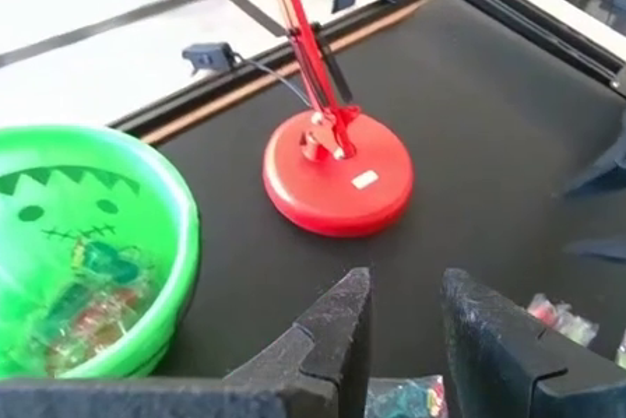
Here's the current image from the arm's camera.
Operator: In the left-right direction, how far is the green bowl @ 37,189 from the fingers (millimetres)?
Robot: 226 to the left
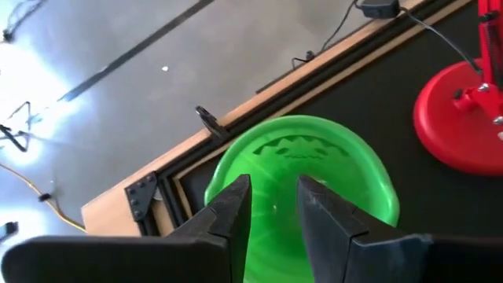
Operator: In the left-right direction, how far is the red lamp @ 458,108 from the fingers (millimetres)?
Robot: 239 to the right
